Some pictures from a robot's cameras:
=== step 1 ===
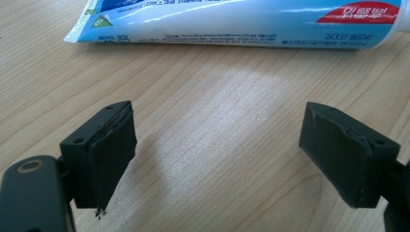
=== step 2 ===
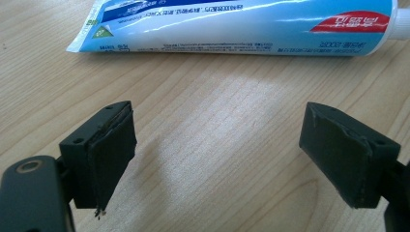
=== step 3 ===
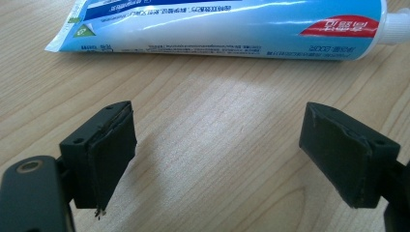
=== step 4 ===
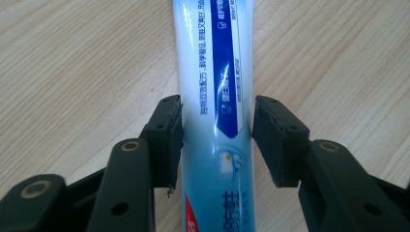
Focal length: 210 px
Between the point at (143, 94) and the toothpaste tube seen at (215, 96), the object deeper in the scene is the point at (143, 94).
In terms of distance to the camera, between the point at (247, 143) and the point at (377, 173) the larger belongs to the point at (377, 173).
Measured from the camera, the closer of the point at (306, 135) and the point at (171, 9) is the point at (306, 135).
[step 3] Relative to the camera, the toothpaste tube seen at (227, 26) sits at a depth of 11.5 cm.
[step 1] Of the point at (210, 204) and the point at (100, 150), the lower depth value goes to the point at (100, 150).
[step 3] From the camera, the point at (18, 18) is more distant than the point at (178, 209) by 5.3 cm.
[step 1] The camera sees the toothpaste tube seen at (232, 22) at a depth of 11.8 cm.
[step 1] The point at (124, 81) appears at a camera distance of 13.0 cm.
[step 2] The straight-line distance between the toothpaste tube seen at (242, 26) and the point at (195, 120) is 6.0 cm.
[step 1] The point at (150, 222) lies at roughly 9.8 cm from the camera.
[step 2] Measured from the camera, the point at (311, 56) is 14.1 cm away.
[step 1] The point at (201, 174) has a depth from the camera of 10.7 cm.
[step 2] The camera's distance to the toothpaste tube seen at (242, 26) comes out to 11.9 cm.
